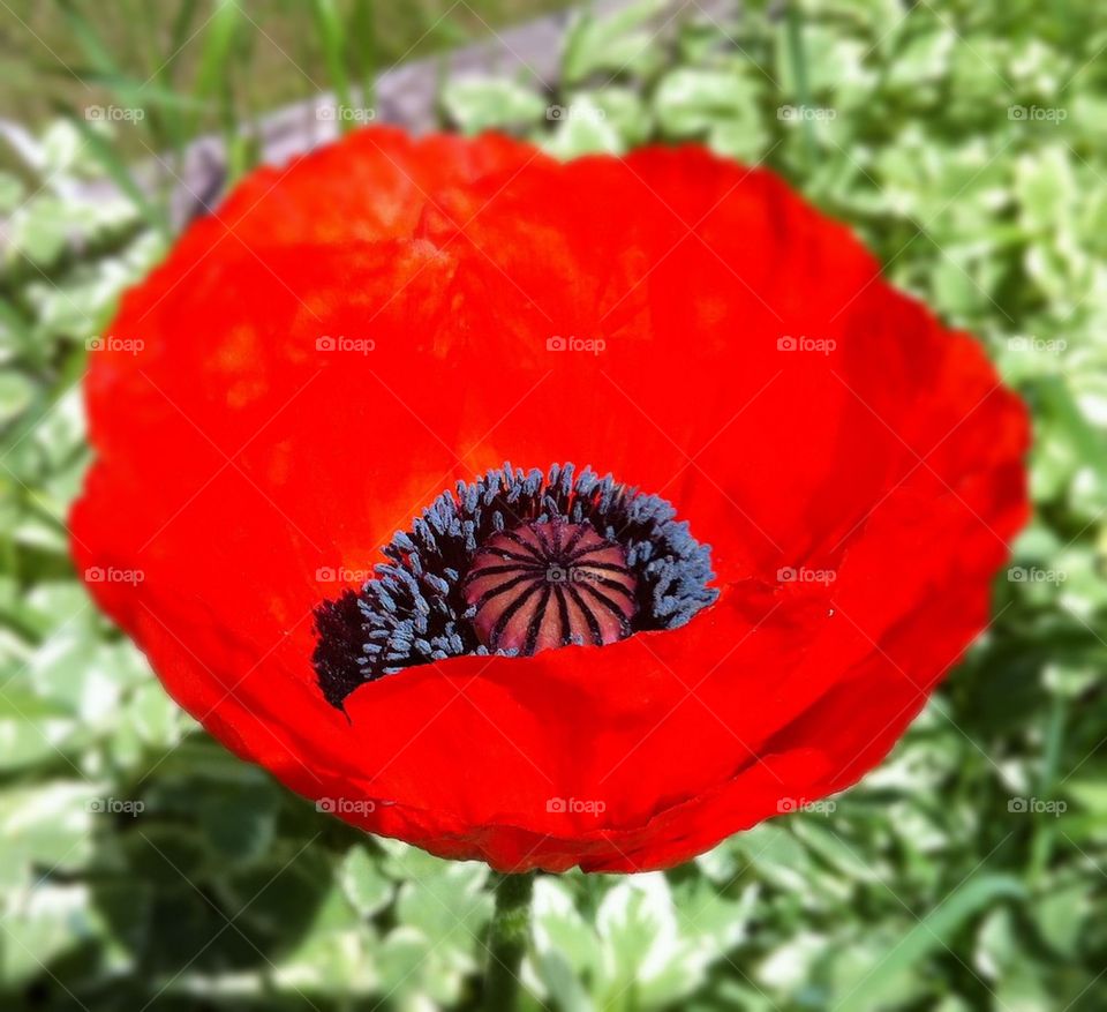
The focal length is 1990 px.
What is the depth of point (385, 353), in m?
0.241
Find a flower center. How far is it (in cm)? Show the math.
Pixel: (516, 575)
Edges: (315, 627), (688, 533)
Apparent size = √((688 - 315)² + (627 - 533)²) = 385 px
Real size ≈ 4.7 cm
Depth = focal length · real size / apparent size = 1990 · 4.7 / 385 = 24.3 cm
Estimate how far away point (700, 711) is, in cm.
19.2
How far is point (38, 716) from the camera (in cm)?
29.1
